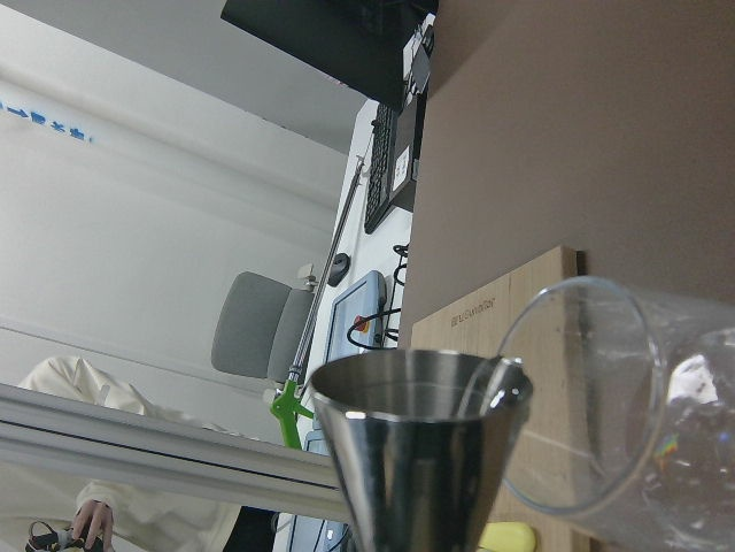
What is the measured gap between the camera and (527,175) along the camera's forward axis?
54.3 centimetres

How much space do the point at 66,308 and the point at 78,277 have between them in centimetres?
15.4

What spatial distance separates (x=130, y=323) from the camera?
2.465 m

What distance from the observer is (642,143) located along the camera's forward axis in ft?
1.356

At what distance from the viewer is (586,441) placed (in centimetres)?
17.0

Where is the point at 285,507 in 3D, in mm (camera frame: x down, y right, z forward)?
(231, -84, 540)

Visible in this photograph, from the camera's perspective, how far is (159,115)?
2368 mm

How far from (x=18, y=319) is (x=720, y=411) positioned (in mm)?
2668

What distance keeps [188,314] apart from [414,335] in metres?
2.181

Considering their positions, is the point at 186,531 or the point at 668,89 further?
the point at 186,531

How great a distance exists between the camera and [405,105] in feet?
3.804

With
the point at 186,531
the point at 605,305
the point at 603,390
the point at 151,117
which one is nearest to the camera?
the point at 605,305

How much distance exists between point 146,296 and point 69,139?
86.1 centimetres

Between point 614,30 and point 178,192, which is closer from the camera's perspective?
point 614,30

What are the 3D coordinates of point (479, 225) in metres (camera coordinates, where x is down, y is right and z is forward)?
(-0.060, 0.125, 0.600)

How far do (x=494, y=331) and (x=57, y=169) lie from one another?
8.710ft

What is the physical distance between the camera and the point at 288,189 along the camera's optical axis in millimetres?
2658

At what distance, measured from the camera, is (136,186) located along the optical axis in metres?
2.672

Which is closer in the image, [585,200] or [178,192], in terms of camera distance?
[585,200]

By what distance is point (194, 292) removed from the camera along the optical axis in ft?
8.662

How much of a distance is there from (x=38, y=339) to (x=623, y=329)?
2607mm

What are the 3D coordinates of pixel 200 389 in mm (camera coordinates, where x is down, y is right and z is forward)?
(517, -788, 2510)

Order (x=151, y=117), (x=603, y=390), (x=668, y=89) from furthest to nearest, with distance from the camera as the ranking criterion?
(x=151, y=117), (x=668, y=89), (x=603, y=390)
